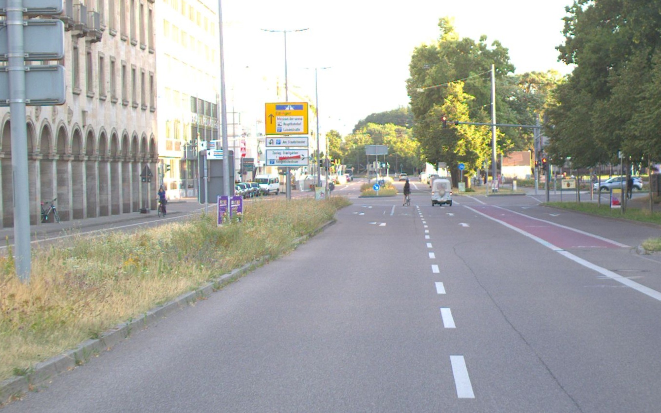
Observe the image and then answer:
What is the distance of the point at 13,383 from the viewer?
11809 millimetres

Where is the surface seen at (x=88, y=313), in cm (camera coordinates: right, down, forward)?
(-229, 100, 1583)

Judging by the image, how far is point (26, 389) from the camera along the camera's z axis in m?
11.8

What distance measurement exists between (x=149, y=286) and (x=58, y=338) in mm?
6115

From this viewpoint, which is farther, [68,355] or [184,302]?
[184,302]

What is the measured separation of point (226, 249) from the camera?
1093 inches

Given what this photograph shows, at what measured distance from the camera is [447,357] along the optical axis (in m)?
15.2

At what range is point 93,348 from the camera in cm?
1462

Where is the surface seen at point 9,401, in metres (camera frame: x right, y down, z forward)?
(-2.13, 1.28, 11.11)

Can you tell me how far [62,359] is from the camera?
1342 cm

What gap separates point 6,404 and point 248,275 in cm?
1560

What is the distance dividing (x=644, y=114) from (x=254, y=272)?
45.7m

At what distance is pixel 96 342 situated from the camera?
15.0 meters

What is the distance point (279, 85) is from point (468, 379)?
63.2 m

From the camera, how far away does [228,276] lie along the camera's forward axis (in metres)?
24.7

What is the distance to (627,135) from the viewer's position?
261 feet

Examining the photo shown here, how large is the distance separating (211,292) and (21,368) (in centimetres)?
958

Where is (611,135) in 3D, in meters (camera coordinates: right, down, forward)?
(13.27, -3.32, 78.45)

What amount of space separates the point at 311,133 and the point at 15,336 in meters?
61.4
